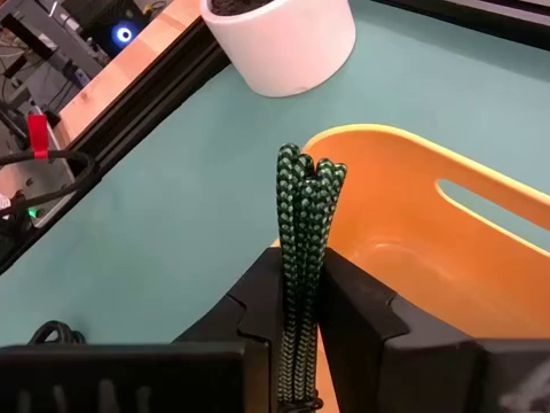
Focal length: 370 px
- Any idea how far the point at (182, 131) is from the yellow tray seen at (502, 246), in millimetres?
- roughly 249 mm
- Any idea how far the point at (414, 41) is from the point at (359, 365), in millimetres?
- roughly 245 mm
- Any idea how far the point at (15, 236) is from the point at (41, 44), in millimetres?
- roughly 2617 mm
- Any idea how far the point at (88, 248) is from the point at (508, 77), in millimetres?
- roughly 313 mm
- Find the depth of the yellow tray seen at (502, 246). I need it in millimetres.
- roughly 135 mm
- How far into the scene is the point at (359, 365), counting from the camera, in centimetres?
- roughly 7.2 cm
